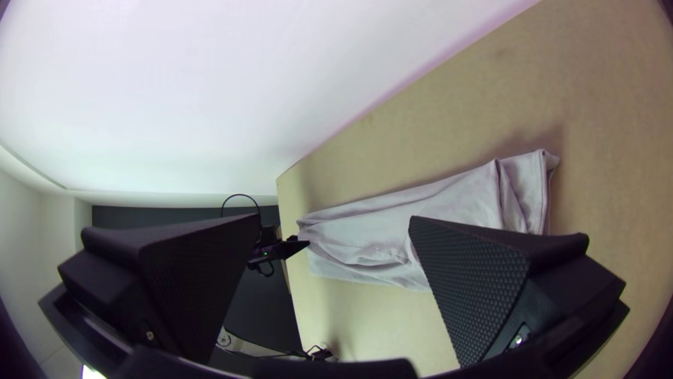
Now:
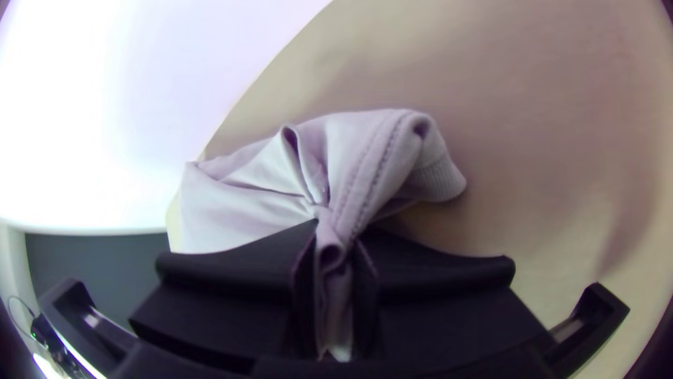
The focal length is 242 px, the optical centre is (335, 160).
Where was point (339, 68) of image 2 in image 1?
[511, 57]
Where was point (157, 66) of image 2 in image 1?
[399, 37]
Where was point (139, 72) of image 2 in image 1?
[385, 38]
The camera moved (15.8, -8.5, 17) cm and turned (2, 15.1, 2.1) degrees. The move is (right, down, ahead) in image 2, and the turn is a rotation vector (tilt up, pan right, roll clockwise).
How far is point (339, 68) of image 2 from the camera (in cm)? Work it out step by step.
Same point in image 1: (511, 57)
Lens distortion: too large to triangulate
Depth by eye ≈ 12.4 cm
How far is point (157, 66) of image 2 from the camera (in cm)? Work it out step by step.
Same point in image 1: (399, 37)
Lens distortion: too large to triangulate
Depth by eye ≈ 15.6 cm
